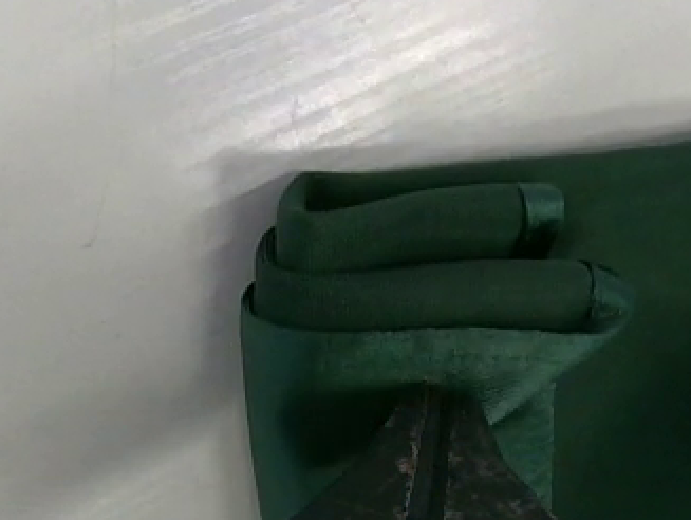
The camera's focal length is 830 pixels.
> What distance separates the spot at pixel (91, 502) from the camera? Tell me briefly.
About 6 in.
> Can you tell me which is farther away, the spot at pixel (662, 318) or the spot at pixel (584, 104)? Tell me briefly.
I think the spot at pixel (662, 318).
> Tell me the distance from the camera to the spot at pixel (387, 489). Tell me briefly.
The spot at pixel (387, 489) sits about 4 in away.
